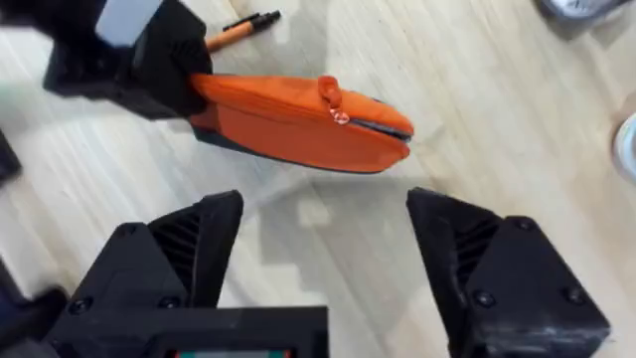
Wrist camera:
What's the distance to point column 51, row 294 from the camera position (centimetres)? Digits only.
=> 38.8
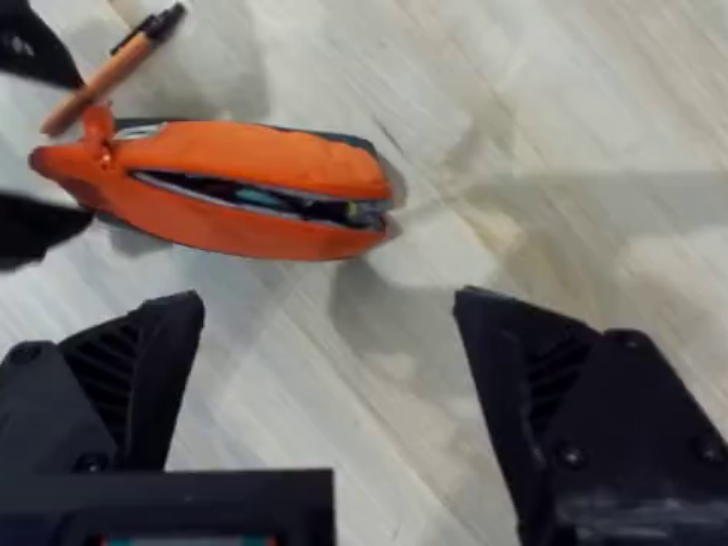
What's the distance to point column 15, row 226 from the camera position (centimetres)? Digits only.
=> 28.2
